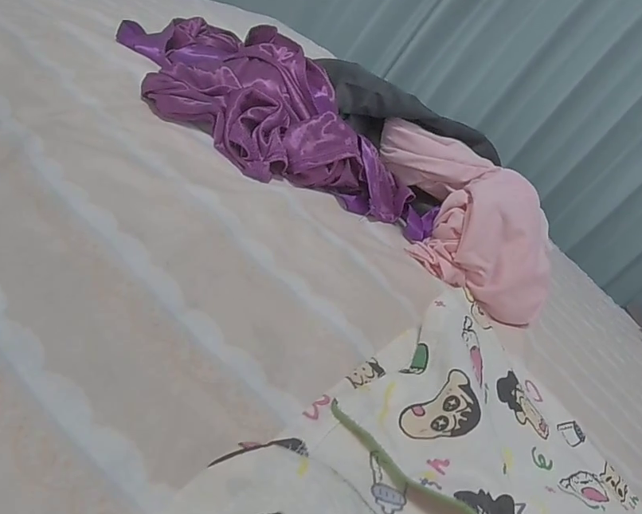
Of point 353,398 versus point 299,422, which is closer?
point 299,422

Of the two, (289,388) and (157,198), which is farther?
(157,198)

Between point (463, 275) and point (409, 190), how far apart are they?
105 millimetres

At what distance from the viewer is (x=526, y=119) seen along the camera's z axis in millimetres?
1374

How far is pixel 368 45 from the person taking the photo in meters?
1.536

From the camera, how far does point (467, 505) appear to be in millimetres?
153

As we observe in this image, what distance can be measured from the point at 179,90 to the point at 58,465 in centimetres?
32.4

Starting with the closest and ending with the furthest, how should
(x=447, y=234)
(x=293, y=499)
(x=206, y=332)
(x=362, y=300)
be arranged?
1. (x=293, y=499)
2. (x=206, y=332)
3. (x=362, y=300)
4. (x=447, y=234)

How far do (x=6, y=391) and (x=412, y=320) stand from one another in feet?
0.815

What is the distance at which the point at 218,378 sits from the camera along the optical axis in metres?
0.180

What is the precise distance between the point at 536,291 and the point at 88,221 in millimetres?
382

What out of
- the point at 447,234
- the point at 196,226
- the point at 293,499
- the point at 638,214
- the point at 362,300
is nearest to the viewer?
the point at 293,499

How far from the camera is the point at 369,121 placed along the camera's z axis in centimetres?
45.9

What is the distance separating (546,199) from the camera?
4.635ft

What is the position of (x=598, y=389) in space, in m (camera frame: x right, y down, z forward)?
(0.354, 0.151, 0.435)

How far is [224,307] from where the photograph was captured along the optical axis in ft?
0.714

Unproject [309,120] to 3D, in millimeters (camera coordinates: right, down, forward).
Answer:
(-12, -124, 388)

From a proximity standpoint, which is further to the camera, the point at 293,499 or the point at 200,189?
the point at 200,189

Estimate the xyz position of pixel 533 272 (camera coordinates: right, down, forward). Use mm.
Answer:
(206, 7, 378)

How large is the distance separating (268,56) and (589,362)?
0.553 meters

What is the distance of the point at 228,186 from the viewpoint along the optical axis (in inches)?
12.48

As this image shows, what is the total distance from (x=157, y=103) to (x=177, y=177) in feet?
0.377

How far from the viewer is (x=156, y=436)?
0.465 ft
